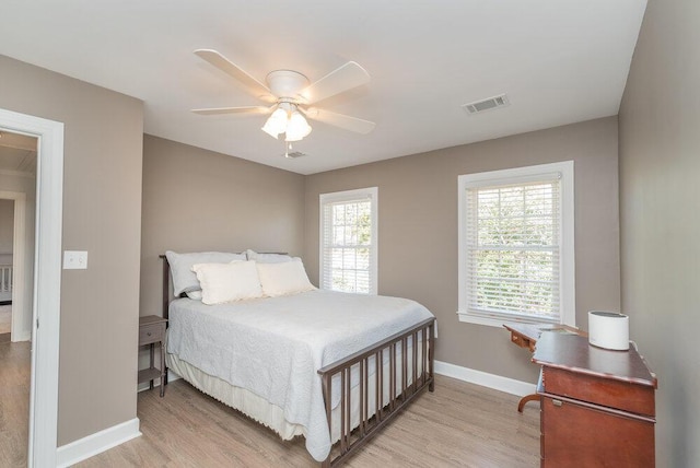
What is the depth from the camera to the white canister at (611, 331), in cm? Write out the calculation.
Opposite edges: (588, 330), (629, 330)
Actual size across the line of sight: about 17.3 cm
Apparent size = 629 - 588 = 41 px
Focal length: about 330 px
Distance = focal length * actual size / apparent size = 330 * 17.3 / 41 = 139.2 cm
